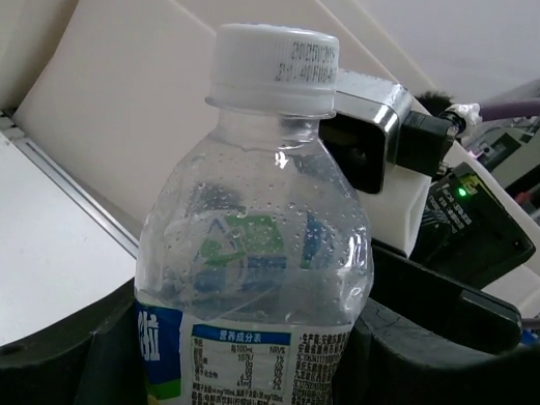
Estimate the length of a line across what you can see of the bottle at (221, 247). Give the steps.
Actual span ≈ 5.6 cm
Opposite edges: (140, 247), (369, 247)
Apparent span = 369 − 140 = 229 px
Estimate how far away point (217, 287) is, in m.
0.09
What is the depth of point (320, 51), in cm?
9.2
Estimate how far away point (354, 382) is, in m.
0.09
